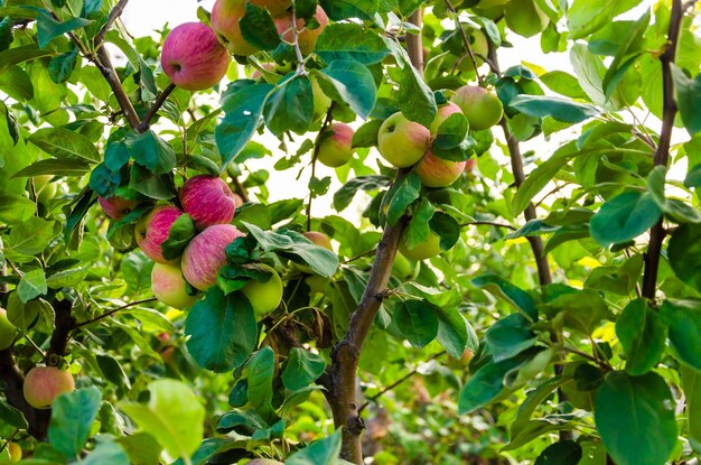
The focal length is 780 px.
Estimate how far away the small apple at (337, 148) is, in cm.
135.7
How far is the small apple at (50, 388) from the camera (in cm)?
132.2
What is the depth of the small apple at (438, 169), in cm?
112.9
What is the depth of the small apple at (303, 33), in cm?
98.1
